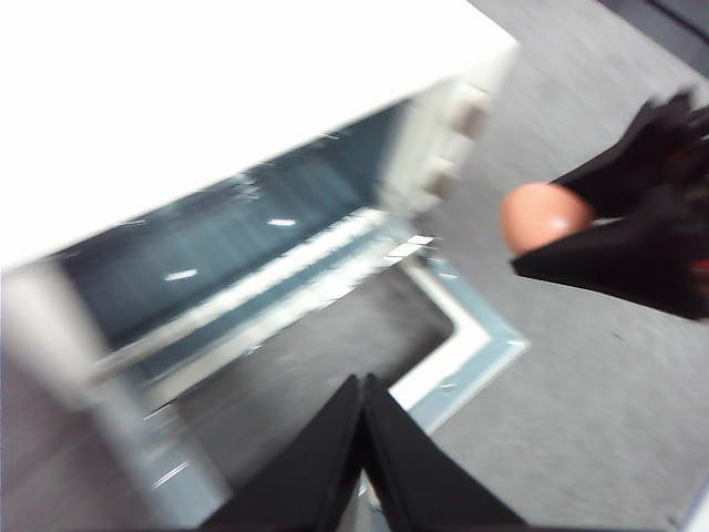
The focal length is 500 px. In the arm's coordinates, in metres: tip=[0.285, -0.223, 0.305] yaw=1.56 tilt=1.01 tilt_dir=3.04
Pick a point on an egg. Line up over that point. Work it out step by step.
Egg: at (546, 216)
Where the gripper would land: below the image
Gap right in the image ≈ 0.088 m
Gap up in the image ≈ 0.104 m
Image right, in the arm's axes = (cos(yaw), sin(yaw)) = (cos(1.56), sin(1.56)) = (0.011, 1.000)
Image up, in the arm's axes = (-sin(yaw), cos(yaw)) = (-1.000, 0.011)
Move = gap right × image right + gap up × image up = 0.088 × (0.011, 1.000) + 0.104 × (-1.000, 0.011) = (-0.103, 0.089) m
New position = tip + move = (0.285, -0.223) + (-0.103, 0.089) = (0.182, -0.134) m
Length of the move = √((-0.103)² + 0.089²) = 0.136 m
Already lined up (within 0.02 m)? 0.136 ≥ 0.02, so no
